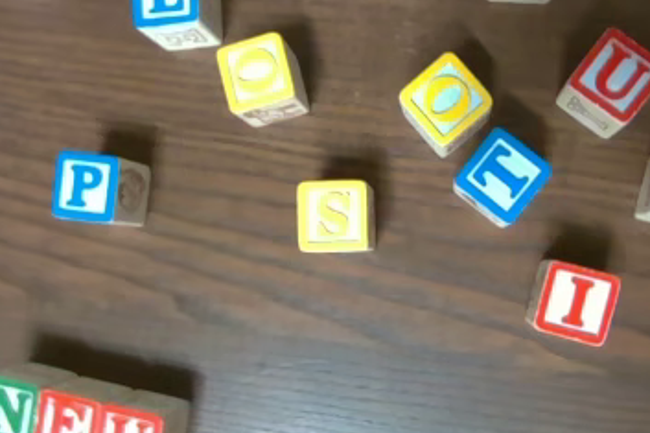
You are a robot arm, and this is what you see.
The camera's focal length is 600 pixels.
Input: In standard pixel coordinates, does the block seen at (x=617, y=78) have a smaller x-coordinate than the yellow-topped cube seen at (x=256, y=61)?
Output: no
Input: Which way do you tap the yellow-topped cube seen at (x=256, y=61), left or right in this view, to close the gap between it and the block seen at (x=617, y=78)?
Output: right
